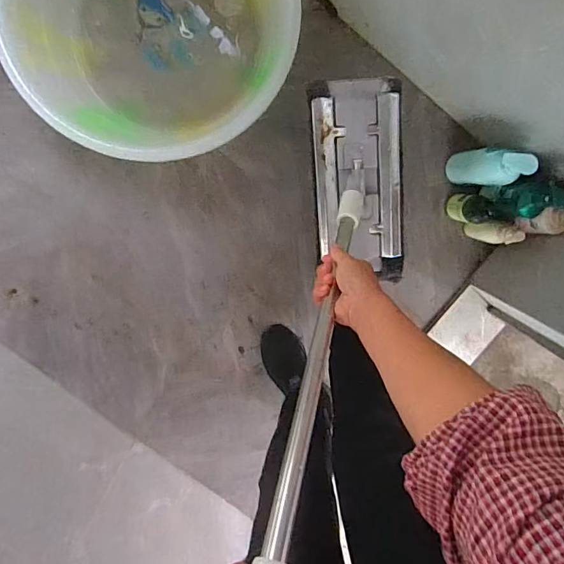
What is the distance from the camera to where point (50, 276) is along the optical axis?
3.380 feet

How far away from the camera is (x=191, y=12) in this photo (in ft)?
2.84

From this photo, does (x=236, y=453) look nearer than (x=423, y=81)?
No

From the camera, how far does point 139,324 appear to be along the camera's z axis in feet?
3.46

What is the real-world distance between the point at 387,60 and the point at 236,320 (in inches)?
26.59

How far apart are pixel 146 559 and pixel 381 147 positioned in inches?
33.33

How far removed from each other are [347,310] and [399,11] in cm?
54.7

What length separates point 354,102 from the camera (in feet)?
2.31

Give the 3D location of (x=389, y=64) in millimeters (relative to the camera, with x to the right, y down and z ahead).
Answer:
(240, -491, 937)

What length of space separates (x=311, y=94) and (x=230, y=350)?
2.031 feet

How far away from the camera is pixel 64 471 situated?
0.91m

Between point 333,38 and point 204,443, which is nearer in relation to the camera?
point 333,38

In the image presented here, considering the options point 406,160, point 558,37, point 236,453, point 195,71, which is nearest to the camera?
point 558,37

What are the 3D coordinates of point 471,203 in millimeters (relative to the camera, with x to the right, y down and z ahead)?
(390, -167, 890)

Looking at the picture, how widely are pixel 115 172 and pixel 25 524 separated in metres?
0.66

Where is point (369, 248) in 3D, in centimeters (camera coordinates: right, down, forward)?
(15.7, -6.6, 79.0)

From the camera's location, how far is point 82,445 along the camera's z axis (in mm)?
985

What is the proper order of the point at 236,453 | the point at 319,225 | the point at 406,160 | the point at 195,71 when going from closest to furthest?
the point at 319,225
the point at 195,71
the point at 406,160
the point at 236,453

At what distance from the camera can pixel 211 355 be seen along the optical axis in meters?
1.08

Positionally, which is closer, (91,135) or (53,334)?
(91,135)

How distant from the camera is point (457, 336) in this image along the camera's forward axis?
1.07 metres

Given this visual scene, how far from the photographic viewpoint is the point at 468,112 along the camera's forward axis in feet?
2.77

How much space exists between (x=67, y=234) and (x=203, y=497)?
66.5 cm
